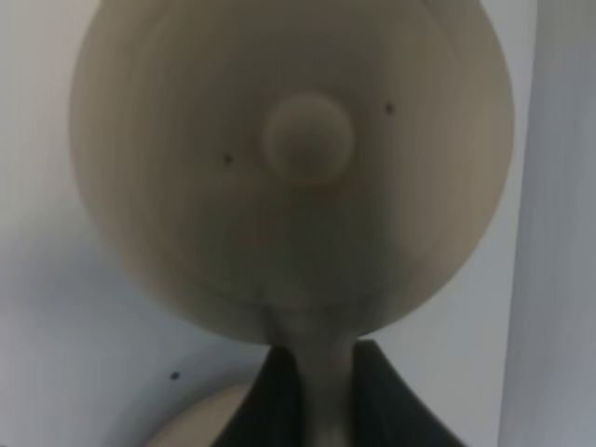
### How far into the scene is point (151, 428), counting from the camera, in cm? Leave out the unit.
23.6

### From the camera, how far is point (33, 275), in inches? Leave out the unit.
7.3

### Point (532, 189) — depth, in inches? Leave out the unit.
14.8

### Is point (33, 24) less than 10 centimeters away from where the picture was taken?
Nope

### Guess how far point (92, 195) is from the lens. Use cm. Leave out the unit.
18.7

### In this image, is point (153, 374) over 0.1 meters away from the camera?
Yep

